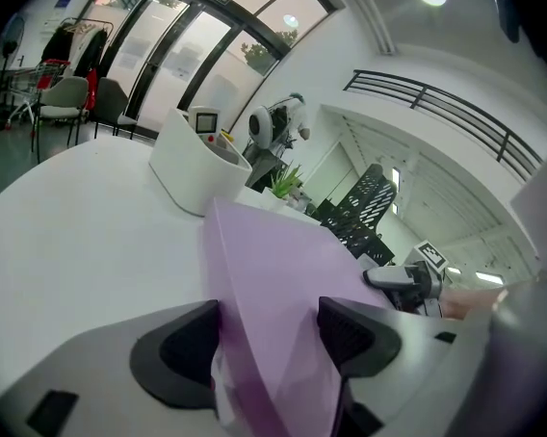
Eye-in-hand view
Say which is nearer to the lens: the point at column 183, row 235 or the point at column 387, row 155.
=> the point at column 183, row 235
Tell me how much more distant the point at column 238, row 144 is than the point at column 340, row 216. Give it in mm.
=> 2137 mm
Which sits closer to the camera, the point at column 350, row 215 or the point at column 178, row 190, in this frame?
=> the point at column 178, row 190
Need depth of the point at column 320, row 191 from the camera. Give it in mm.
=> 4795 mm
